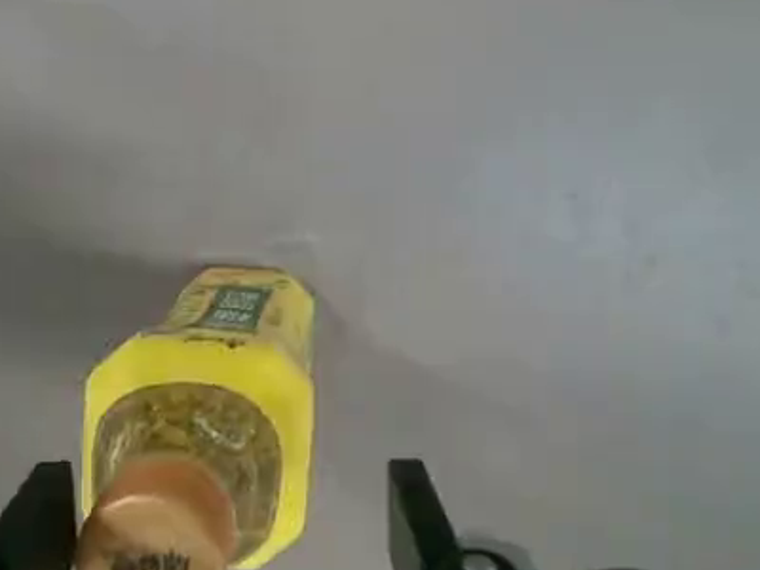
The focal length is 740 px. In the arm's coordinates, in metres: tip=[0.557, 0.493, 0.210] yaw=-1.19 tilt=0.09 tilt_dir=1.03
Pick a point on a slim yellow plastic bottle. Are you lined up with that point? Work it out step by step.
Slim yellow plastic bottle: pixel (209, 418)
Going straight down, the gripper lands at: (235, 479)
Offset right in the image ≈ -0.007 m
Offset up in the image ≈ 0.009 m
Image right, in the arm's axes = (cos(yaw), sin(yaw)) = (cos(-1.19), sin(-1.19)) = (0.372, -0.928)
Image up, in the arm's axes = (-sin(yaw), cos(yaw)) = (0.928, 0.372)
Move = offset right · image right + offset up · image up = -0.007 · (0.372, -0.928) + 0.009 · (0.928, 0.372) = (0.006, 0.010) m
Target = tip + move = (0.557, 0.493) + (0.006, 0.010) = (0.563, 0.503) m
Length of the move = √(0.006² + 0.010²) = 0.012 m
Lined up (within 0.02 m)? 0.012 < 0.02, so yes
